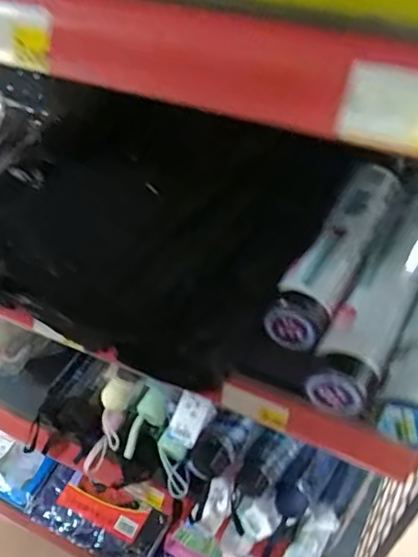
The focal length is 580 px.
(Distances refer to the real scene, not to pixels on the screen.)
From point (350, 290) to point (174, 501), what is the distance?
0.40 m

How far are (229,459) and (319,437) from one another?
0.23 meters

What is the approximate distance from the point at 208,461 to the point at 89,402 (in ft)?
0.58

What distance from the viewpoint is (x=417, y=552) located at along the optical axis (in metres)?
1.12

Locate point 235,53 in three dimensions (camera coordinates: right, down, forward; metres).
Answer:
(0.011, -0.104, 0.308)

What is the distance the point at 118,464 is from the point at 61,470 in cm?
40.1

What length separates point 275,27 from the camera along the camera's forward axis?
0.984ft

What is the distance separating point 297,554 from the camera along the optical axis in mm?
638

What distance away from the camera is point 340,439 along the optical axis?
0.47 metres

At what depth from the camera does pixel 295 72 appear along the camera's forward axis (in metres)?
0.30

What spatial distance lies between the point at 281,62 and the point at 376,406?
0.794 ft

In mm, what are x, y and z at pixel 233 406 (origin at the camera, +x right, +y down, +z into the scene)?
(22, 112, 497)

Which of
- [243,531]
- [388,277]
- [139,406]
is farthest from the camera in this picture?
[139,406]

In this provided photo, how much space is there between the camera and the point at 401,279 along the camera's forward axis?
0.51 metres

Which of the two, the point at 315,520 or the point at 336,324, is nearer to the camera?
the point at 336,324

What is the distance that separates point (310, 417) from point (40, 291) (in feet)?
0.78

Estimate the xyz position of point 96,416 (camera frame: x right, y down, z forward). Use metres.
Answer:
(-0.147, 0.182, 0.735)

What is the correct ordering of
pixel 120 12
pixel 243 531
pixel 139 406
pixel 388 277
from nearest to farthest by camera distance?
pixel 120 12 → pixel 388 277 → pixel 243 531 → pixel 139 406

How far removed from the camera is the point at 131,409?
28.40 inches

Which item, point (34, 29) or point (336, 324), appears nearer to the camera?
point (34, 29)

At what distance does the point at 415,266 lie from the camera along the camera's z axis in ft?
1.69

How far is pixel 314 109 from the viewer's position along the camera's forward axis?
293 millimetres
